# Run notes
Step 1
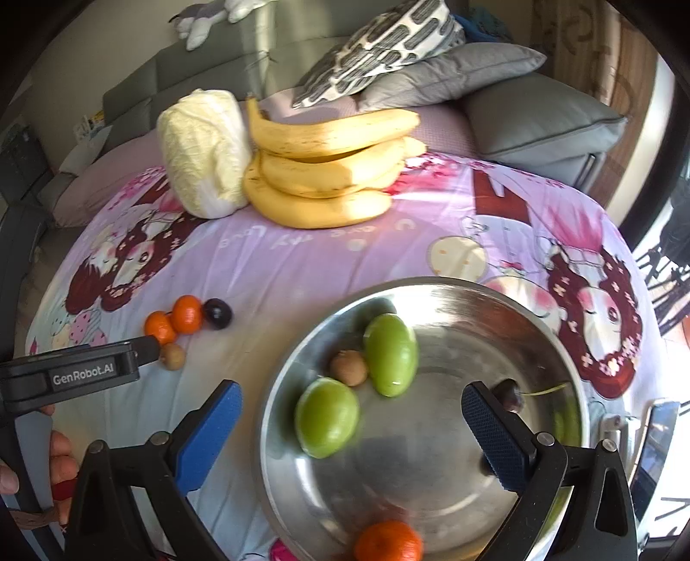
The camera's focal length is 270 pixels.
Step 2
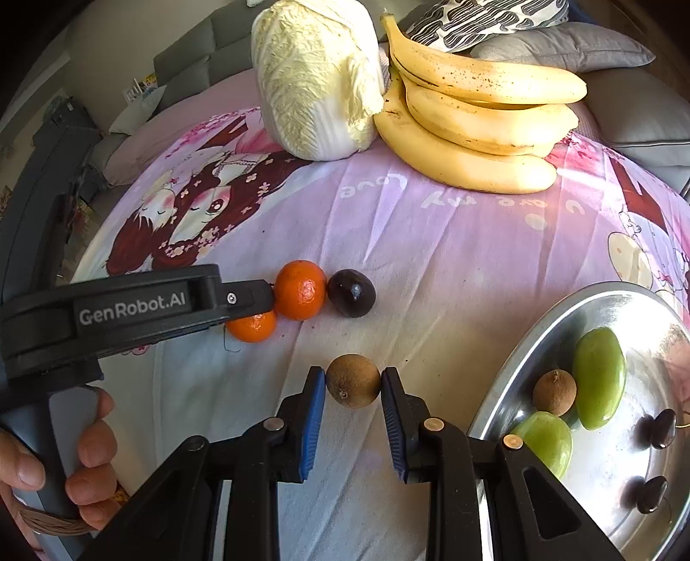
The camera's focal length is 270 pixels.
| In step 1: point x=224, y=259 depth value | 26.4 cm |
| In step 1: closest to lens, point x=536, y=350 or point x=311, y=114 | point x=536, y=350 |
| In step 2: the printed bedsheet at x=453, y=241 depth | 16.6 cm |
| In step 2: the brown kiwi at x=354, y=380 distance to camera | 11.4 cm |
